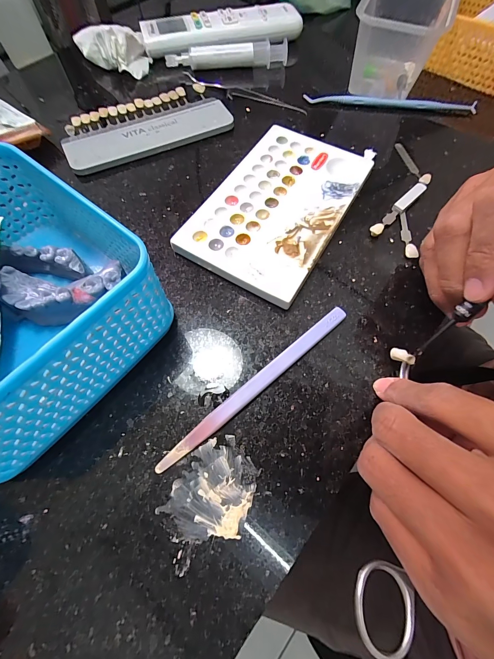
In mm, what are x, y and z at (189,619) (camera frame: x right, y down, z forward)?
(-25, 126, 126)

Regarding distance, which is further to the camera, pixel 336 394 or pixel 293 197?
pixel 293 197

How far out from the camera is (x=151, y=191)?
0.776 feet

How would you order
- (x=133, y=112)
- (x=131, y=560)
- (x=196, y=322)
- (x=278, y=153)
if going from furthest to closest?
(x=133, y=112) → (x=278, y=153) → (x=196, y=322) → (x=131, y=560)

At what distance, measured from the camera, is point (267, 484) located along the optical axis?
0.488ft

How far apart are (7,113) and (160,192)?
0.150 m

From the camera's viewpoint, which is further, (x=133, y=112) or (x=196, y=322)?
(x=133, y=112)

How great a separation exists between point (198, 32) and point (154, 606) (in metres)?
0.477

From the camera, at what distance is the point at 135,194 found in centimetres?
23.4

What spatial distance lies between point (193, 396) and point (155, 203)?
0.159 meters

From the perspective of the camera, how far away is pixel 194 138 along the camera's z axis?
25.8 cm

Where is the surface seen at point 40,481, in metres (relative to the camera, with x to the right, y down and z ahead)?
(-0.105, 0.078, 0.148)

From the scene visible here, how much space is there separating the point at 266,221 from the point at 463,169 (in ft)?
0.607

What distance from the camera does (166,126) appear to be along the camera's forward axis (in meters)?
0.263

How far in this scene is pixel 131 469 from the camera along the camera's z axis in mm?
151

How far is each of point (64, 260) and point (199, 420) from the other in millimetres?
123

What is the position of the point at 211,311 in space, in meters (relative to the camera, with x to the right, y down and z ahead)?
(-0.023, -0.012, 0.190)

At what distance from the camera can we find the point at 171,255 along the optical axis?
0.686 feet

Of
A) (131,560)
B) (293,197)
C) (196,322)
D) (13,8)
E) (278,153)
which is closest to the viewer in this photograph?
(131,560)

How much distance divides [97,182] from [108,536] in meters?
0.250

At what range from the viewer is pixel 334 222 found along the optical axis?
0.208m

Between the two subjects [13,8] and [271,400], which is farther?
[13,8]

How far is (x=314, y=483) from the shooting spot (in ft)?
0.488
